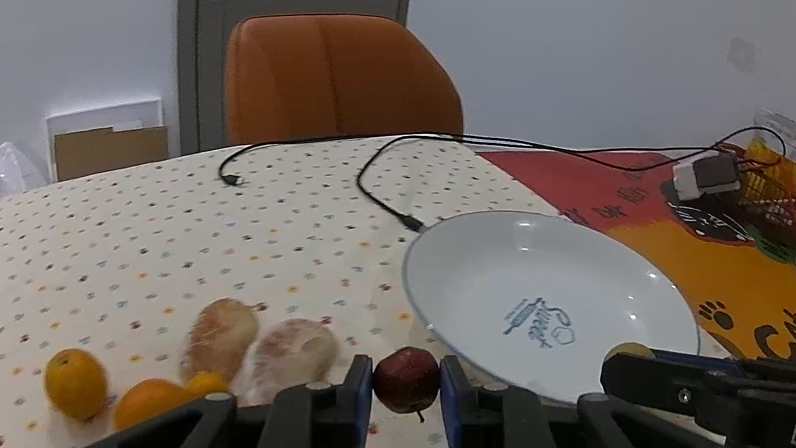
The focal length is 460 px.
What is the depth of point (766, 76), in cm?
59.4
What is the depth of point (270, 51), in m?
0.599
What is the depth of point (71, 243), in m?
0.326
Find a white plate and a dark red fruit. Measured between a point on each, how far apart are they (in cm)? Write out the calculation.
White plate: pixel (532, 298), depth: about 33.3 cm
Dark red fruit: pixel (405, 379), depth: about 13.4 cm
Gap across the image: about 9.3 cm
Depth gap = 33.3 - 13.4 = 19.9 cm
Total distance = sqrt(gap across the image^2 + depth gap^2) = sqrt(9.3^2 + 19.9^2) = 22.0 cm
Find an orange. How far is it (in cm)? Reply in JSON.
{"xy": [75, 384], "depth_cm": 18.5}
